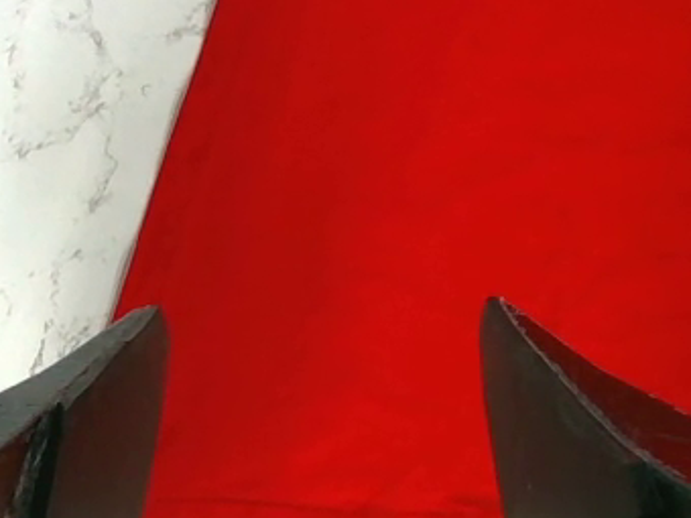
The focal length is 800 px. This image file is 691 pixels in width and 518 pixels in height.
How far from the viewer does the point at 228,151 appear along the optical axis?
312 mm

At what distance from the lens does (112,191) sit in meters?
0.296

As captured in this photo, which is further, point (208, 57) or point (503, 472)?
point (208, 57)

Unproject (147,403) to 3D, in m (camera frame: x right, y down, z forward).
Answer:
(-0.033, 0.024, 0.135)

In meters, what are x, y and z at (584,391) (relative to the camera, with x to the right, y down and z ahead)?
(0.030, 0.016, 0.101)

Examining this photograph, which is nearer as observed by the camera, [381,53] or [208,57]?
[208,57]

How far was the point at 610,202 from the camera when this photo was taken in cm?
38.8

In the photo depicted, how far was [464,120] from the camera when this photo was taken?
0.351 m

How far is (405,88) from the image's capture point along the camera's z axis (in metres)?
0.338

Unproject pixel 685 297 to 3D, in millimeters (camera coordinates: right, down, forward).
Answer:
(175, 20, 414)

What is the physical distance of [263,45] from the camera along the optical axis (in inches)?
12.23

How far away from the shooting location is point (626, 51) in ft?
1.245

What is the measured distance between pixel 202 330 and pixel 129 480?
19.7 centimetres

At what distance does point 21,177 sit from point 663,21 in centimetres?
30.3

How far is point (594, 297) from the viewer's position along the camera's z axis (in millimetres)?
392

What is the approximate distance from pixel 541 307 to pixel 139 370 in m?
0.283

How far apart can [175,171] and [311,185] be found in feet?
0.185

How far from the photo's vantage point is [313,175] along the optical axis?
1.074 feet

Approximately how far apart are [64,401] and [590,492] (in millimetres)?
62

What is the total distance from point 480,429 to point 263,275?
0.133m

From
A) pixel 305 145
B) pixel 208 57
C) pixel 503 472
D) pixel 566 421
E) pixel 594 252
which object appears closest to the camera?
pixel 566 421

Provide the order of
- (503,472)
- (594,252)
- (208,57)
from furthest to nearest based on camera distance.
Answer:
(594,252)
(208,57)
(503,472)

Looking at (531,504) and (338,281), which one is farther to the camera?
(338,281)
